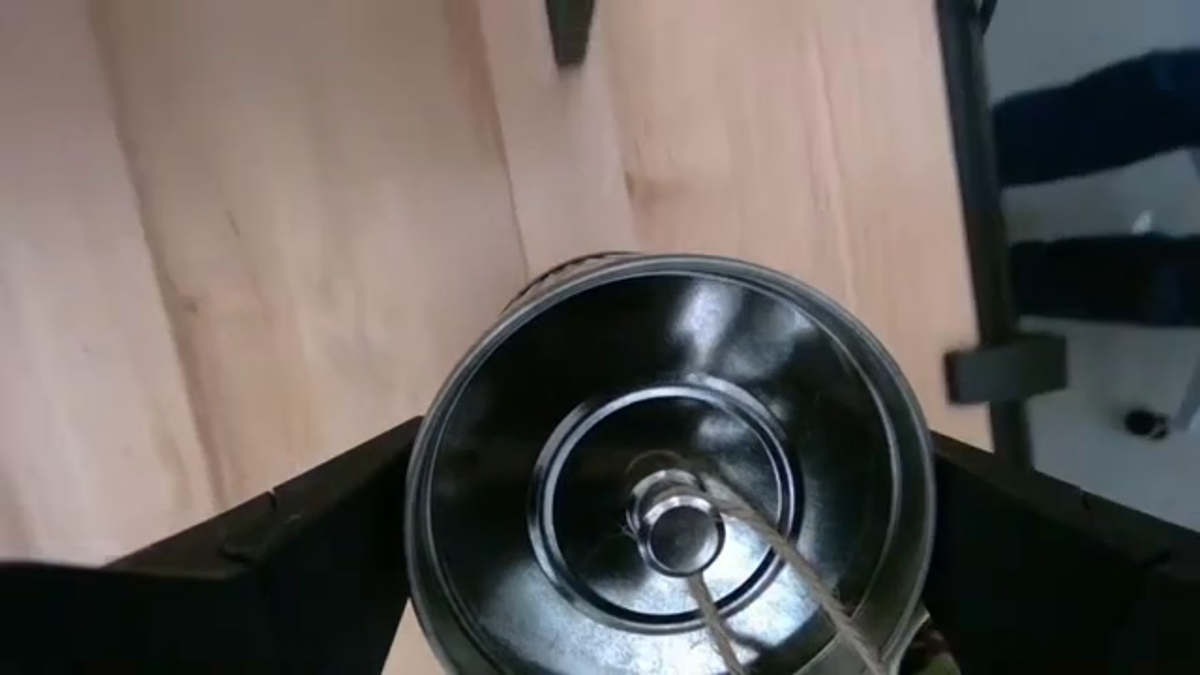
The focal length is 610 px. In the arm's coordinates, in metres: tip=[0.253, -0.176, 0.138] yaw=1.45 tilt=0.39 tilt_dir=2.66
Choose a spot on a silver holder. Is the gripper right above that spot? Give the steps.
Silver holder: pixel (670, 497)
Going straight down, the gripper lands at: (661, 449)
Error right in the picture ~ -0.006 m
Error up in the picture ~ -0.002 m
Picture right, in the arm's axes = (cos(yaw), sin(yaw)) = (cos(1.45), sin(1.45)) = (0.121, 0.993)
Picture up, in the arm's axes = (-sin(yaw), cos(yaw)) = (-0.993, 0.121)
Move = error right * picture right + error up * picture up = -0.006 * (0.121, 0.993) + (-0.002) * (-0.993, 0.121) = (0.001, -0.006) m
New position = tip + move = (0.253, -0.176) + (0.001, -0.006) = (0.254, -0.182) m
Distance to move = sqrt(0.001**2 + (-0.006)**2) = 0.006 m
Lined up (within 0.02 m)? 0.006 < 0.02, so yes
